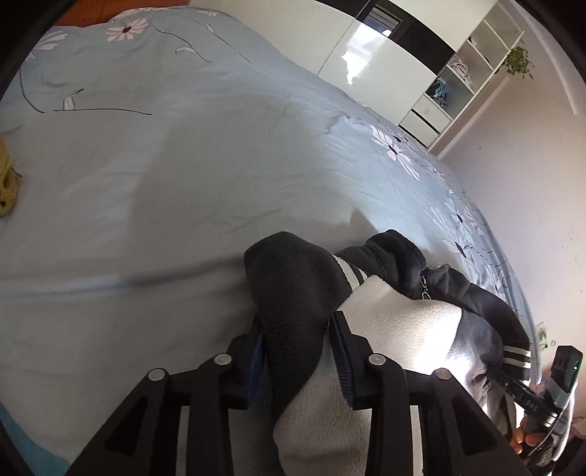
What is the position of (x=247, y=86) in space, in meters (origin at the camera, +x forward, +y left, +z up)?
(0.420, 0.119, 0.413)

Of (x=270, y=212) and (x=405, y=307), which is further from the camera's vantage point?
(x=270, y=212)

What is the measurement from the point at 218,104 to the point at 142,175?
231mm

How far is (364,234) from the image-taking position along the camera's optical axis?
0.880ft

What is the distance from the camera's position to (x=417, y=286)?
204 mm

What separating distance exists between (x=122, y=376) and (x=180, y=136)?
0.880 ft

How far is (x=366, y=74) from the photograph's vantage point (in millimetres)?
1077

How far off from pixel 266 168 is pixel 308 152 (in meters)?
0.108

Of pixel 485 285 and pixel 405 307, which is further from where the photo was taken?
pixel 485 285

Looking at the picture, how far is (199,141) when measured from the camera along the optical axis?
23.8 centimetres

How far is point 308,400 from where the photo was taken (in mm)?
92

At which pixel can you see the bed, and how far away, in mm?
(182, 175), 199 mm

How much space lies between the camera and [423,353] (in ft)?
0.458

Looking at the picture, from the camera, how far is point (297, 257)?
0.474 feet

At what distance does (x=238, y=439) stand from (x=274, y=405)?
45 mm

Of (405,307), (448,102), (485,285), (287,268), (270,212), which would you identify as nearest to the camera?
(287,268)

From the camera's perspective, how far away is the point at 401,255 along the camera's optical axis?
20.4cm

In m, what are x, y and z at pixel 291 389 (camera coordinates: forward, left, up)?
(0.094, 0.002, -0.062)
